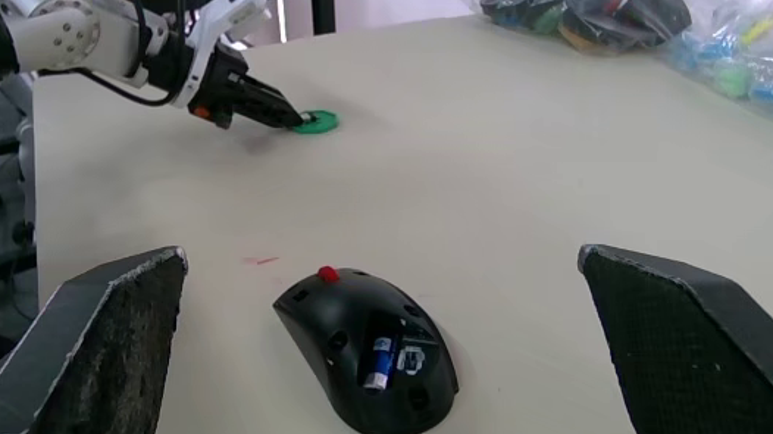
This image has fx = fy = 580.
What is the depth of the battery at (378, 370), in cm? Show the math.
Real size ≈ 2.4 cm
Endpoints: (374, 389), (387, 338)
Apparent size = √((387 − 374)² + (389 − 338)²) = 53 px
Distance from the camera = focal length × real size / apparent size = 580 × 2.4 / 53 = 26.3 cm
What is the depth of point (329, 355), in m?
0.258
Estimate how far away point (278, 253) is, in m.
0.368
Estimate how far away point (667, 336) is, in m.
0.077
